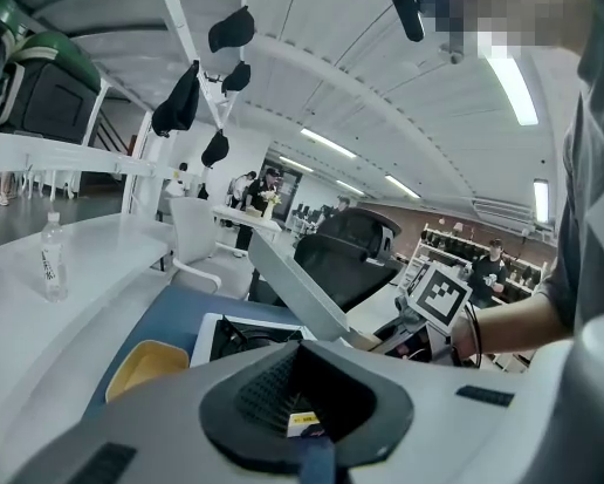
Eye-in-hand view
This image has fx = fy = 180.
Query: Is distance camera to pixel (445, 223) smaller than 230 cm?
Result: No
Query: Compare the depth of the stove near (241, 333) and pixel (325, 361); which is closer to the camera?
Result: Pixel (325, 361)
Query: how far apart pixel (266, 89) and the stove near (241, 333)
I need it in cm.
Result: 371.6 cm
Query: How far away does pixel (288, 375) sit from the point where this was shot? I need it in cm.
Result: 8.4 cm
